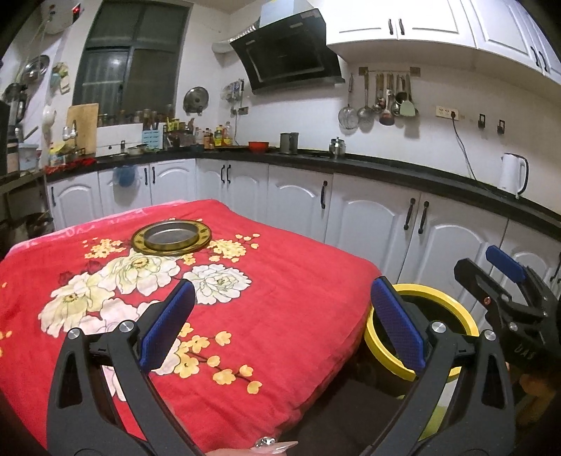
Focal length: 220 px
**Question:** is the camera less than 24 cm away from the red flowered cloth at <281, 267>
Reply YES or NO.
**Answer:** NO

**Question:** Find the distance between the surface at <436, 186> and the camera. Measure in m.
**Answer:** Approximately 0.620 m.

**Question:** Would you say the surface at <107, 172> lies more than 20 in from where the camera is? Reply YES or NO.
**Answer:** YES

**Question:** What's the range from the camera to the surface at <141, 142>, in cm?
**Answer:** Its depth is about 164.8 cm.

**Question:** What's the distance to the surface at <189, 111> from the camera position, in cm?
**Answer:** It's 192.6 cm away.

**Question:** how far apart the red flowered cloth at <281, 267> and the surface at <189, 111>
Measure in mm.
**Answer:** Best guess: 2210 mm.

